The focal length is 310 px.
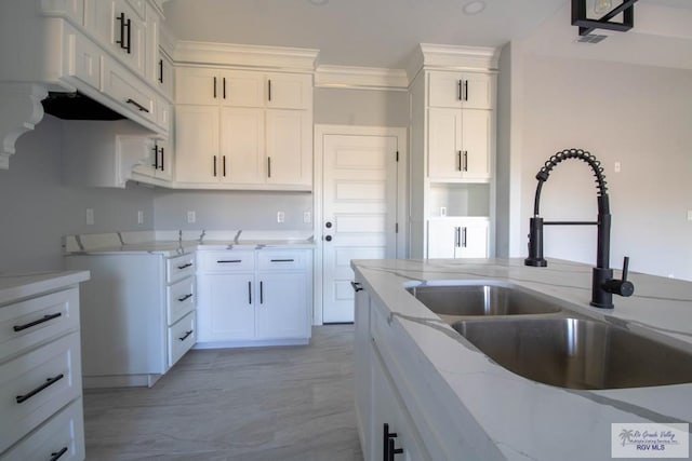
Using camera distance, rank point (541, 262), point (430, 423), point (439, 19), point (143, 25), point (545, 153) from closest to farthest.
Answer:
point (430, 423) → point (541, 262) → point (143, 25) → point (439, 19) → point (545, 153)

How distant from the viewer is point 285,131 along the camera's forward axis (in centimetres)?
288

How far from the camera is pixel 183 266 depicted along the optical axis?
7.48 feet

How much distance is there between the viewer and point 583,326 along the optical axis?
0.76 meters

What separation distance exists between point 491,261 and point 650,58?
11.2 feet

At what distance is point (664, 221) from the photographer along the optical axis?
3.42 m

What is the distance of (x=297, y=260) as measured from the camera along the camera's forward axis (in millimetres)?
2660

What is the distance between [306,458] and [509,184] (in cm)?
248

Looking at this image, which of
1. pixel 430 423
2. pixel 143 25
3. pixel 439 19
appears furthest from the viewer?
pixel 439 19

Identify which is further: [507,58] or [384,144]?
[384,144]

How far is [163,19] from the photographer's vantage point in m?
2.18

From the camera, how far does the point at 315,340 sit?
2.83 meters

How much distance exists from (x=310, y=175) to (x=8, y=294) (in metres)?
2.19

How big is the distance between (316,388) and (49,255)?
1784 mm

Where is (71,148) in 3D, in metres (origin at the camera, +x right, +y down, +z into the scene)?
(-1.69, -0.51, 1.92)

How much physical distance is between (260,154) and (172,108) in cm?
83

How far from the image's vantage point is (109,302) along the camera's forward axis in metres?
1.96

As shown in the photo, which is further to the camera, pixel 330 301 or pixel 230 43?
pixel 330 301

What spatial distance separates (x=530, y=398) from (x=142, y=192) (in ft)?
10.3

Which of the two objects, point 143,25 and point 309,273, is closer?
point 143,25

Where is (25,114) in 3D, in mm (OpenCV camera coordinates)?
(-1333, -481, 1296)

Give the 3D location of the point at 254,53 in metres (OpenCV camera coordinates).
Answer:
(-0.82, -1.59, 2.79)

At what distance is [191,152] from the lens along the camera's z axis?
2.79 metres
